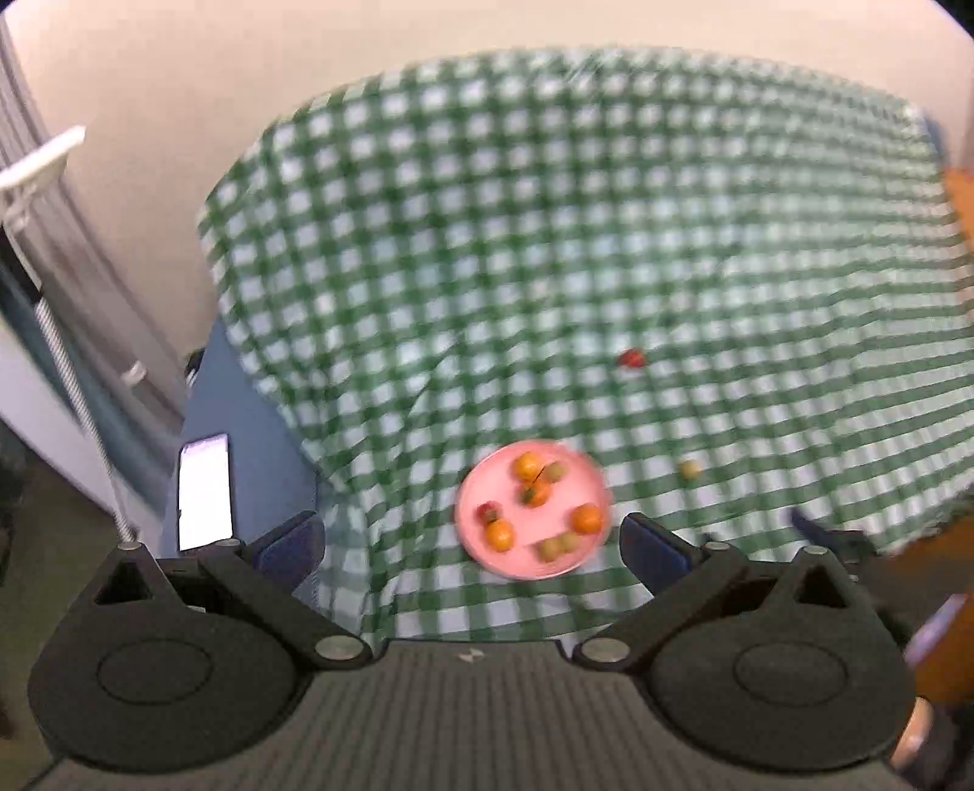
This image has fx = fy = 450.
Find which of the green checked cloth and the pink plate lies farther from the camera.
green checked cloth

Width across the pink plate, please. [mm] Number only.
202

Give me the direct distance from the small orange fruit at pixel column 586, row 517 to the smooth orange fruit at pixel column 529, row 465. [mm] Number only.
107

